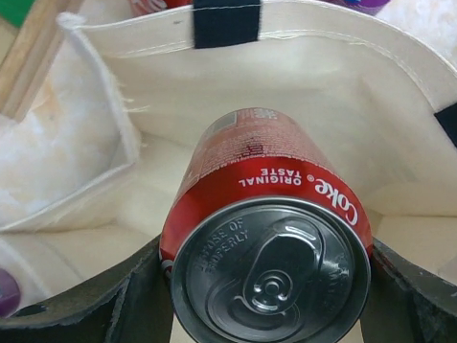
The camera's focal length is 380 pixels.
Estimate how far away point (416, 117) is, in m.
0.25
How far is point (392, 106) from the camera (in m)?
0.26
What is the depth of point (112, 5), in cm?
41.9
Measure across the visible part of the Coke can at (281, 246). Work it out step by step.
Actual size ~ 6.1 cm
Opposite edges: (174, 203), (368, 282)
Size in pixels = sqrt((368 - 174)**2 + (282 - 203)**2) = 209 px
